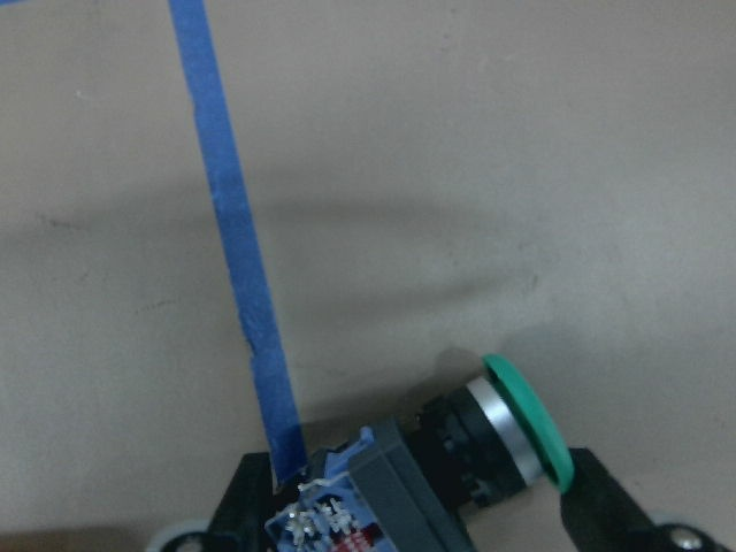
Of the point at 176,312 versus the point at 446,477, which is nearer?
the point at 446,477

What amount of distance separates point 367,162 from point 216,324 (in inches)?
2.57

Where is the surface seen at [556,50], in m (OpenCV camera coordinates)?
(0.058, -0.072, 0.167)

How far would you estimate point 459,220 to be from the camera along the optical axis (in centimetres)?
16.2

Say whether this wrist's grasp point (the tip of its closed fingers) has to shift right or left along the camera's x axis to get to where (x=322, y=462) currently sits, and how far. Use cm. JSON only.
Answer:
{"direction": "left", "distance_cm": 2.5}

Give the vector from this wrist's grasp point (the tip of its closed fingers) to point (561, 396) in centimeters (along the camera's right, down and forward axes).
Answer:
(4.5, -2.2, 0.1)

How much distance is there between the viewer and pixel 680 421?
0.163m

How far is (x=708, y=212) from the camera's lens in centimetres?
16.8

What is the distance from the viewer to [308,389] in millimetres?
155

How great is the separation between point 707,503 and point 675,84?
0.131m

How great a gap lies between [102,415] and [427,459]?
92 millimetres

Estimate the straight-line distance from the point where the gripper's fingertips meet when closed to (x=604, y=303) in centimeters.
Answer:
7.7

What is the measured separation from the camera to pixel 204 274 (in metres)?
0.155

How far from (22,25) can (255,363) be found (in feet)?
0.395

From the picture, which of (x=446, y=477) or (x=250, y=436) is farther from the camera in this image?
(x=250, y=436)

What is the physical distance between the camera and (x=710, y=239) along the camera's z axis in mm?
167

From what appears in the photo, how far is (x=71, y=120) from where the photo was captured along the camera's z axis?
0.507 feet

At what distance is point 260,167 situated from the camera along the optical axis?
15.8cm

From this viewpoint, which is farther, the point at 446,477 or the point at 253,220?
the point at 253,220

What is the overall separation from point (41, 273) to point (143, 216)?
3.2cm

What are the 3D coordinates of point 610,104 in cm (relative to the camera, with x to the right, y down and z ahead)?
(7.5, -5.5, 16.8)

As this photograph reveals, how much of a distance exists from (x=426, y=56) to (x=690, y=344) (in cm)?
12.1

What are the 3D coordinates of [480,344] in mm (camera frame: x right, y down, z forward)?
(33, 20, 160)

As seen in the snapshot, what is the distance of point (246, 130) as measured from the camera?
0.520ft
